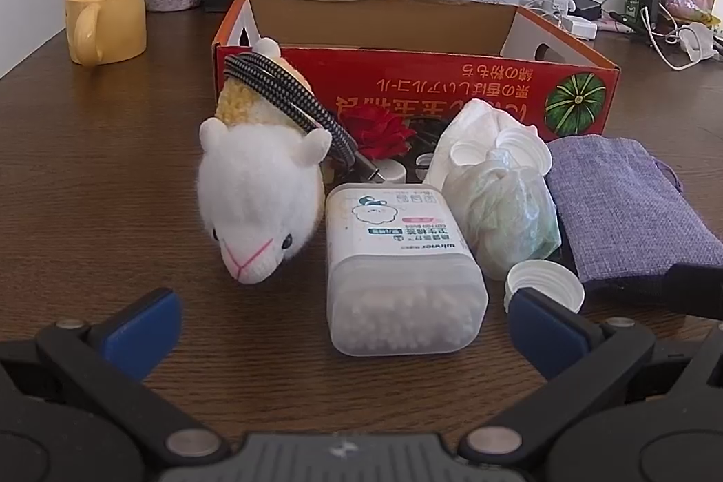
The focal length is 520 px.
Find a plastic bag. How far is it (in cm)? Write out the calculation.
Position in the image: (503, 207)
Opposite edges: (481, 163), (529, 259)
Size in the image = √((529 − 481)² + (259 − 163)²) = 107 px
Actual size ≈ 5.5 cm
Distance from the camera = focal length × actual size ÷ size in the image = 520 × 5.5 ÷ 107 = 26.7 cm
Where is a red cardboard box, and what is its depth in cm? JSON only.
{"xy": [403, 55], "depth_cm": 36.0}
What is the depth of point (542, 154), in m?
0.325
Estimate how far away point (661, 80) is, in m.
0.629
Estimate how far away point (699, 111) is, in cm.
53.2
